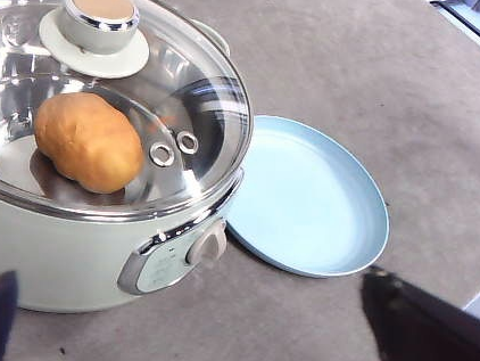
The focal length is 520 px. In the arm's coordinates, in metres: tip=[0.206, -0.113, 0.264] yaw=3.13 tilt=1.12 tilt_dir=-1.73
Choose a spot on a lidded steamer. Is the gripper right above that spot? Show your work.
Lidded steamer: at (65, 215)
Where the gripper would land: below the picture
Gap right in the picture: about -0.037 m
Gap up in the picture: about 0.108 m
Picture right, in the arm's axes = (cos(yaw), sin(yaw)) = (cos(3.13), sin(3.13)) = (-1.000, 0.012)
Picture up, in the arm's axes = (-sin(yaw), cos(yaw)) = (-0.012, -1.000)
Move = gap right * picture right + gap up * picture up = -0.037 * (-1.000, 0.012) + 0.108 * (-0.012, -1.000) = (0.036, -0.108) m
Target = tip + move = (0.206, -0.113) + (0.036, -0.108) = (0.242, -0.221) m
Distance to move = sqrt(0.036^2 + (-0.108)^2) = 0.114 m
Lined up (within 0.02 m)? 0.114 >= 0.02, so no
